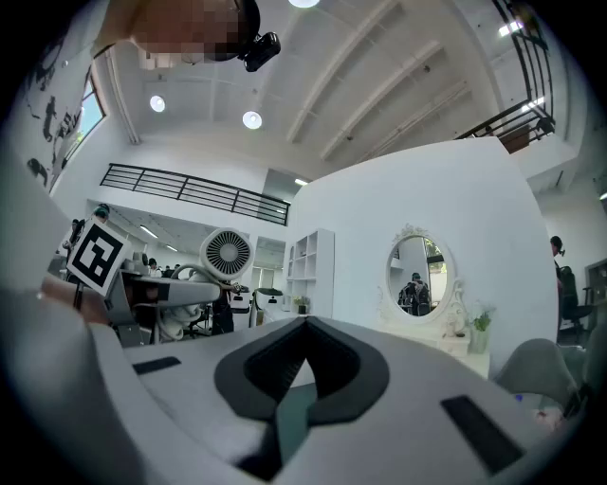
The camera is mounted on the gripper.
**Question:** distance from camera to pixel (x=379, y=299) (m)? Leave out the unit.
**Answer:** 1.07

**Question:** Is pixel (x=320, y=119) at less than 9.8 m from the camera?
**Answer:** yes

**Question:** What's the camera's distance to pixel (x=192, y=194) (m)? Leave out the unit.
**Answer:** 3.33

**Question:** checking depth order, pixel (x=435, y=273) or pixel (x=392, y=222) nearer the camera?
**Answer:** pixel (x=435, y=273)

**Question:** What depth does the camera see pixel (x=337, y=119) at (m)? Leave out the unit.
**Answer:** 3.99

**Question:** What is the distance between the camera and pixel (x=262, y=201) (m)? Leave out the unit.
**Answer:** 4.20

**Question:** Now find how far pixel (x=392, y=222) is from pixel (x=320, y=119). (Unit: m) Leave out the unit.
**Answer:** 5.10

